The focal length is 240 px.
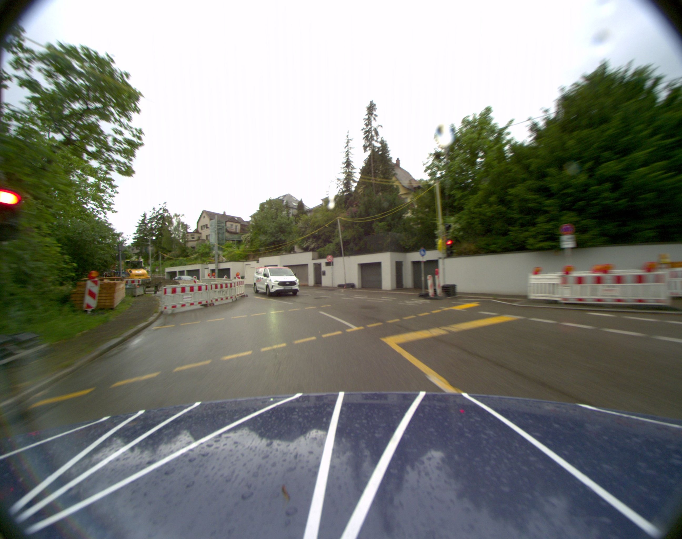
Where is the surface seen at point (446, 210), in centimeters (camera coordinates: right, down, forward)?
(732, -435, 1688)

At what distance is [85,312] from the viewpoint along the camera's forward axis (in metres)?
8.10

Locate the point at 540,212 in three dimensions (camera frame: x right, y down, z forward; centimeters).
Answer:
(858, -260, 1039)

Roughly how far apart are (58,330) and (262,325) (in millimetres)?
4948

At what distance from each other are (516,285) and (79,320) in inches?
670

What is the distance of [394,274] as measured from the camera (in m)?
17.6

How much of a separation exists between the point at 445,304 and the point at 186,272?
4527 centimetres

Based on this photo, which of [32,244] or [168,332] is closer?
[32,244]

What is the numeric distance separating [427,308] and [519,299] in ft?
16.8

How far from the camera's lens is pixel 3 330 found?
521 centimetres

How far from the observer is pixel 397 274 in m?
17.9

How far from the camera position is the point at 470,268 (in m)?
13.0

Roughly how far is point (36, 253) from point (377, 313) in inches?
408

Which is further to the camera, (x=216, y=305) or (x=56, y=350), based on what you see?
(x=216, y=305)

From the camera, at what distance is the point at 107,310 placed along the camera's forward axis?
8768 mm

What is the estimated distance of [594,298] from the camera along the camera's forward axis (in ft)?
25.8

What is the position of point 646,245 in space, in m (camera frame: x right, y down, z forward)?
(11.52, -1.00, 9.07)

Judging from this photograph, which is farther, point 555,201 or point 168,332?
point 555,201

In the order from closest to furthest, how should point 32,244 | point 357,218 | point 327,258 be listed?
point 32,244, point 357,218, point 327,258

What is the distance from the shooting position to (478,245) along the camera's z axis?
41.7ft

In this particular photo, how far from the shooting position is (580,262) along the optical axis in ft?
32.3

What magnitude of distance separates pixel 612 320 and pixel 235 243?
62571 millimetres

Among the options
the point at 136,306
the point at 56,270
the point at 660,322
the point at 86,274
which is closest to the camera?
the point at 660,322
